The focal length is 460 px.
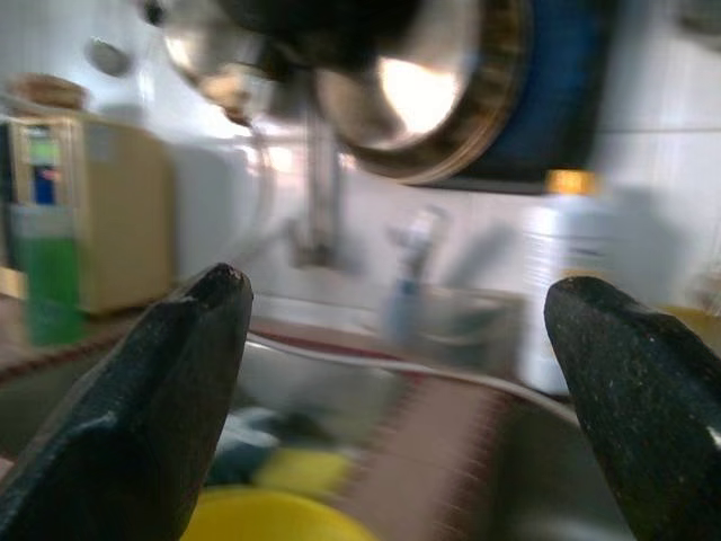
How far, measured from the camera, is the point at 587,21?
1.492ft

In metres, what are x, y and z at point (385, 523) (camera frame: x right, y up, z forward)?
(0.015, -0.156, 0.270)

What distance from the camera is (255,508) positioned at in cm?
19.3

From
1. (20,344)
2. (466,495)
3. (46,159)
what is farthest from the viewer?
(46,159)

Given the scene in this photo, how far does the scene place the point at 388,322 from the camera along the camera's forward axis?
22.23 inches

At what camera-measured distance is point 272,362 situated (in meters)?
0.612

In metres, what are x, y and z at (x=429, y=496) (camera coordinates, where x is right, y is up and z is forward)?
(0.045, -0.153, 0.296)

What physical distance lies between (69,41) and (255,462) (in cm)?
82.0

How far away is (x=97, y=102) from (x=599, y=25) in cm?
80.6

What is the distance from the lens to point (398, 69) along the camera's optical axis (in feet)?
1.663

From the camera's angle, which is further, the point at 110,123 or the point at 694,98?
the point at 110,123

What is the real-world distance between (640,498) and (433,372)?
0.436 meters

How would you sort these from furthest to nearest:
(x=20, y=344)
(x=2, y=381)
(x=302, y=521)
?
(x=20, y=344) → (x=2, y=381) → (x=302, y=521)

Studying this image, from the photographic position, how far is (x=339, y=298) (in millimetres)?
662

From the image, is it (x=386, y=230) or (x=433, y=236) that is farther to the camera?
(x=386, y=230)

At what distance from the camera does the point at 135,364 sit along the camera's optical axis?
0.061 m

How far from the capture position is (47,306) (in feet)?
1.762

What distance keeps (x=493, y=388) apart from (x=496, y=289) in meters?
0.142

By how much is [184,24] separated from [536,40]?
16.48 inches

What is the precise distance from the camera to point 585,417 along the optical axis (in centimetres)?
8.8

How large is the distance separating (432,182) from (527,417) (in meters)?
0.287

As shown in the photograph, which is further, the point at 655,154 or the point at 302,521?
the point at 655,154

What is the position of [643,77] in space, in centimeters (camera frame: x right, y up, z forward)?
(30.3, 19.8, 48.5)
